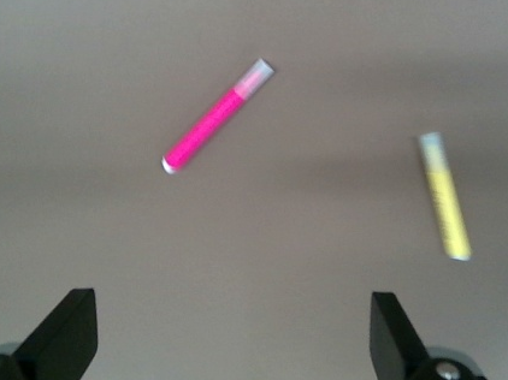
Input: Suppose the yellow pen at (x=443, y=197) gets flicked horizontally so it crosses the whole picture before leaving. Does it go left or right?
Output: left
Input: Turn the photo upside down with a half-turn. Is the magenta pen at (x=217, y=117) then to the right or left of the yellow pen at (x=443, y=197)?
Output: right
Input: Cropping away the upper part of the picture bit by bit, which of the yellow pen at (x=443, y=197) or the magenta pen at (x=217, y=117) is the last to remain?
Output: the yellow pen
